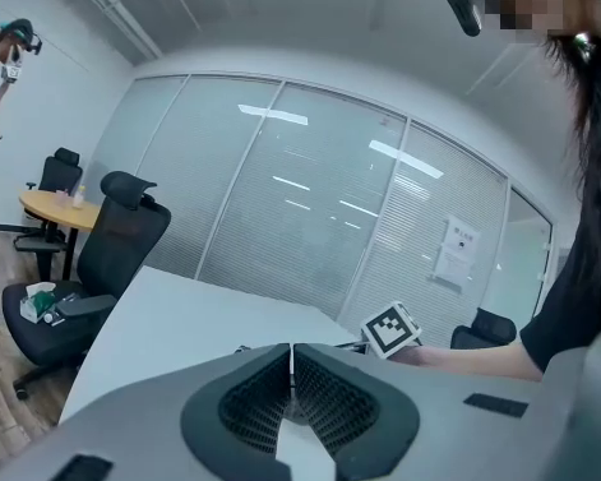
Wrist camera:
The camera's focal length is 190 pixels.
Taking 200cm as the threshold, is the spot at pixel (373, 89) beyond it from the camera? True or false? false
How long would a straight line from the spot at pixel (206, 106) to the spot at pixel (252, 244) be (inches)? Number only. 53.2
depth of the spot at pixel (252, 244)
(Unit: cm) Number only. 131.8
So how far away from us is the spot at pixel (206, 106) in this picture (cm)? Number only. 143.9
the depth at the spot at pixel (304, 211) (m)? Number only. 1.319
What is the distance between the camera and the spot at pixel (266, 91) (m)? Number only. 1.422
